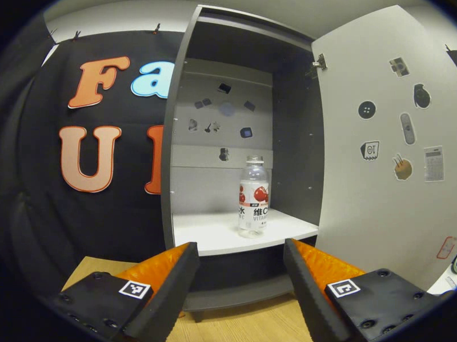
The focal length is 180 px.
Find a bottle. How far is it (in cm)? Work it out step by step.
Location: (255, 179)
Edges: (239, 196), (268, 196)
Size in the image = 268 − 239 = 29 px
Actual size ≈ 6.4 cm
Distance = focal length × actual size ÷ size in the image = 180 × 6.4 ÷ 29 = 39.7 cm
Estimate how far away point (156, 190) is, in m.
0.655
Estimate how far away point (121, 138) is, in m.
0.620
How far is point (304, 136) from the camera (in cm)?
50.4
